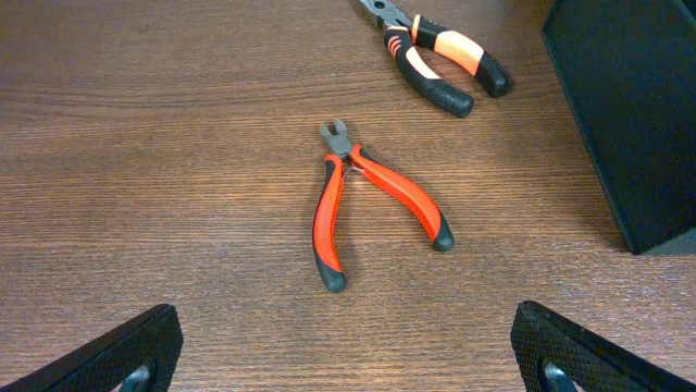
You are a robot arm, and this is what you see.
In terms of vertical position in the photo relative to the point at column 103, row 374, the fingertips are further up.
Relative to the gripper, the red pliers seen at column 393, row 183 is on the right.
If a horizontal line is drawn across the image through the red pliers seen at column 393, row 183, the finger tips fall below it.
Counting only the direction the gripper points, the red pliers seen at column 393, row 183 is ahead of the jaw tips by 11.4 cm.
